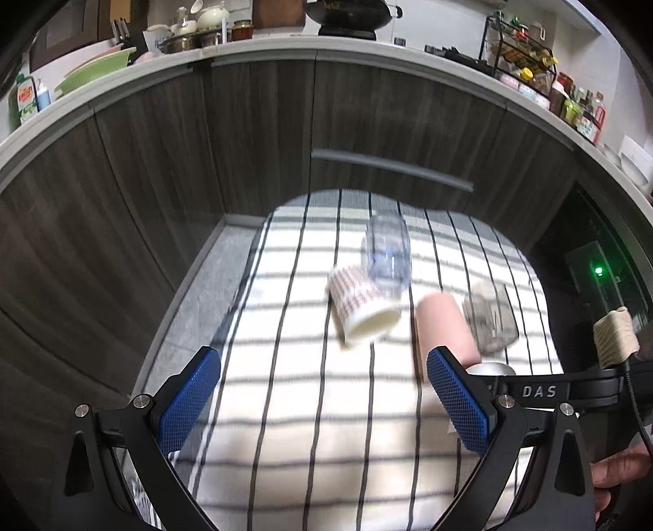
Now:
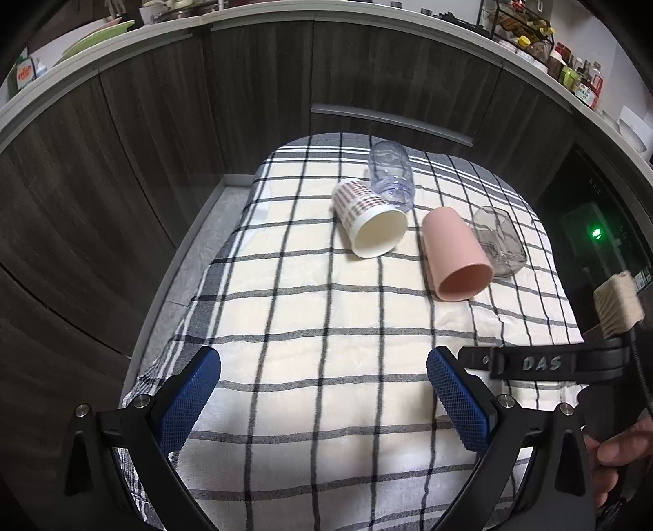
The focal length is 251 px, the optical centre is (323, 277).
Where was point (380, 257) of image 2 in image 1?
[372, 344]
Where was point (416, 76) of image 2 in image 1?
[419, 121]
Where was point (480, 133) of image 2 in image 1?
[482, 176]
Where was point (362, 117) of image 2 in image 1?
[363, 163]
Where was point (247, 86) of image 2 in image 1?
[248, 127]
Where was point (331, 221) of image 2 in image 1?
[326, 304]
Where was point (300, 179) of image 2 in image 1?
[297, 250]
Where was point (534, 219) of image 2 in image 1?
[531, 278]
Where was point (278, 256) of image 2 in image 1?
[274, 342]
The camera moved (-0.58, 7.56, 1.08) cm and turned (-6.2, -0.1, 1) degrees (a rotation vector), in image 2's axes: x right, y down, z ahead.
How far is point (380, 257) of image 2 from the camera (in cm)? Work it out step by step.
In image 1: (372, 344)
Lens distortion: small
With the camera's turn undone = (372, 344) rotated by (6.2, 0.1, -1) degrees = (372, 315)
Disparity in y = 315 - 257 = 58 px
Pixels from centre = 315 - 277 = 38 px
Depth = (focal length · move down - pixels from centre · move ahead) / disparity = (251 · 7.56 - 38 · 1.08) / 58 = (1897.56 - 41.04) / 58 = 1856.52 / 58 = 32.0 cm
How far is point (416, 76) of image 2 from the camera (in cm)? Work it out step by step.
In image 1: (419, 121)
Lens distortion: too large to triangulate
Estimated depth ≈ 55.8 cm
